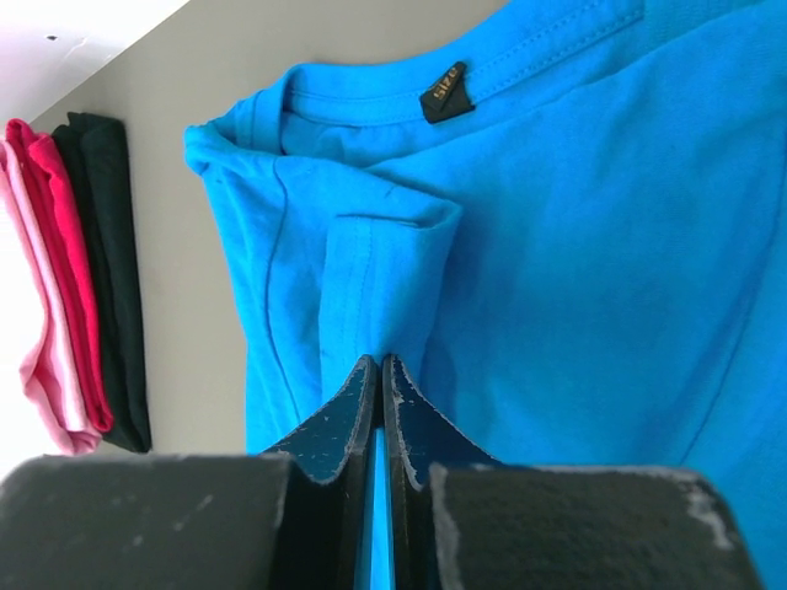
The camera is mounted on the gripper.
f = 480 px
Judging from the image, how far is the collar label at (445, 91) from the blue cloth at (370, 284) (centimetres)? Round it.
Approx. 7 centimetres
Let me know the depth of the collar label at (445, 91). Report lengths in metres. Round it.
Approx. 0.16 metres
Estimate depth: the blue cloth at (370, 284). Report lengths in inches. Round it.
Approx. 7 inches
